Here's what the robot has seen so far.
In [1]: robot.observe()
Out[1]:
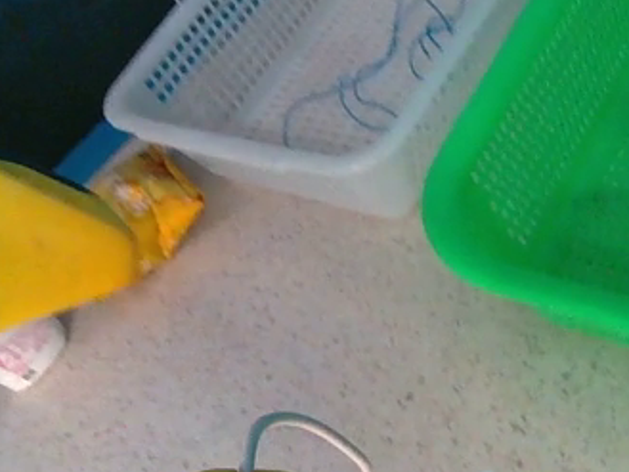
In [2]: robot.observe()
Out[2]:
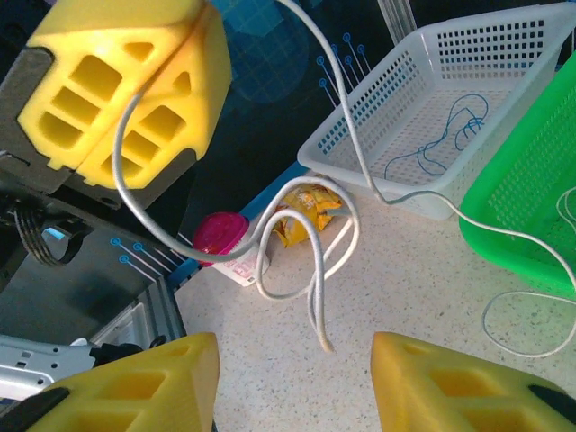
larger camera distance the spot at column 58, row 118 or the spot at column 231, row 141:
The spot at column 231, row 141
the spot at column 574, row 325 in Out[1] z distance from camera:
423 mm
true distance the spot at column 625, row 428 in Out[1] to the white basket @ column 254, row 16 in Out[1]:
433 mm
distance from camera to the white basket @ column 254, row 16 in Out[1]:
640 mm
